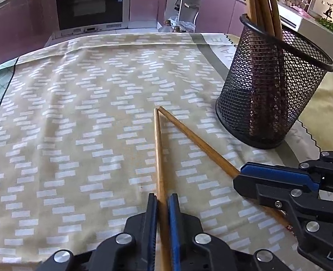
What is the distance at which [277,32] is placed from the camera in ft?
0.472

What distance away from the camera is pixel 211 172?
0.148 metres

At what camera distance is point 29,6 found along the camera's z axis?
111.0 centimetres

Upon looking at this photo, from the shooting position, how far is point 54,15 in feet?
5.499

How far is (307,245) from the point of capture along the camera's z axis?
0.068m

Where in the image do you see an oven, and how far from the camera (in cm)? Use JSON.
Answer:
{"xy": [90, 2], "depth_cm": 174.6}

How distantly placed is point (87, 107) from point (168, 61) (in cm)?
12.2

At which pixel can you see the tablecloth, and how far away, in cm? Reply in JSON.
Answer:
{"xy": [62, 120], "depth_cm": 16.3}

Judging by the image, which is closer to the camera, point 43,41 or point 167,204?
point 167,204

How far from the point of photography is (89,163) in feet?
0.459

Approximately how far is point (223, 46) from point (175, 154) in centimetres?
23.2

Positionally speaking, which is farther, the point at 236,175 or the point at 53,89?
the point at 53,89

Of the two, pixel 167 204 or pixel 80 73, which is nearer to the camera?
pixel 167 204

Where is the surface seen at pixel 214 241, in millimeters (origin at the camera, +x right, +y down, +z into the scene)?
(21, 44, 74)

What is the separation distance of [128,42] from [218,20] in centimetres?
98.7

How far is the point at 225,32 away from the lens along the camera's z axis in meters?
0.974

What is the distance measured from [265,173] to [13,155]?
197 mm

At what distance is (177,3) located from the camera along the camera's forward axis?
1.565 m

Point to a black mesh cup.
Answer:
(271, 91)

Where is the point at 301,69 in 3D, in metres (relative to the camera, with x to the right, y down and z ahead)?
(0.092, -0.047, 0.109)
